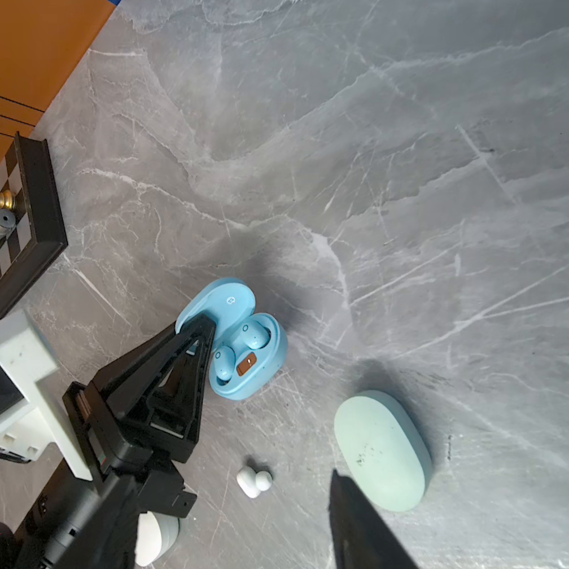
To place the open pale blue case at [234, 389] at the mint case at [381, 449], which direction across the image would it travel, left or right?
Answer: Right.
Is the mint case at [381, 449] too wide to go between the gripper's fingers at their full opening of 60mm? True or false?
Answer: False.
